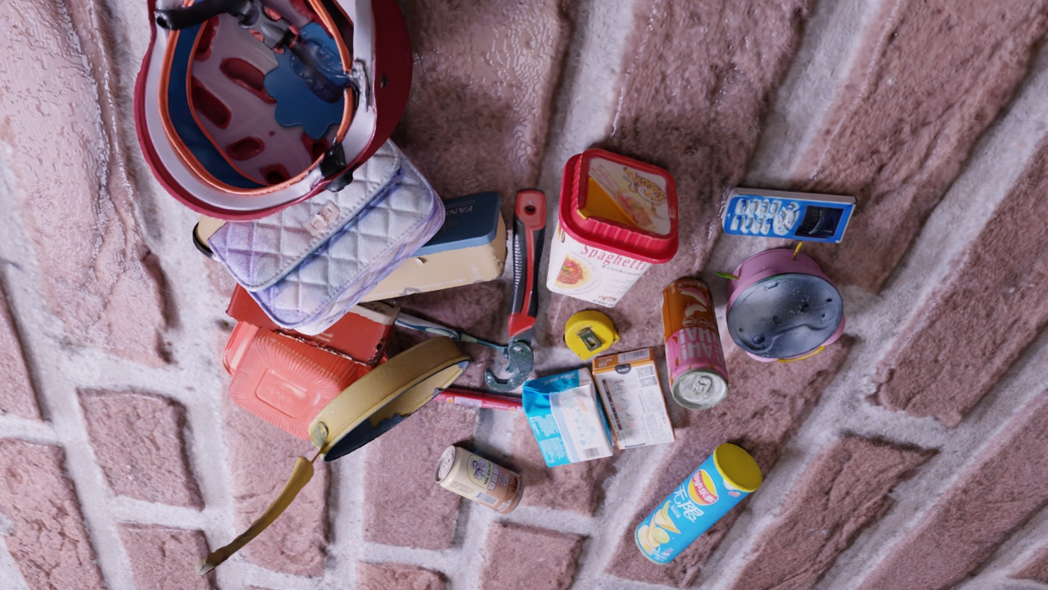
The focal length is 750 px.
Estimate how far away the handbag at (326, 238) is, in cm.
69.4
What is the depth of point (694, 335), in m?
0.758
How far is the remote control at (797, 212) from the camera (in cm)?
75.3
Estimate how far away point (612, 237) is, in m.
0.679
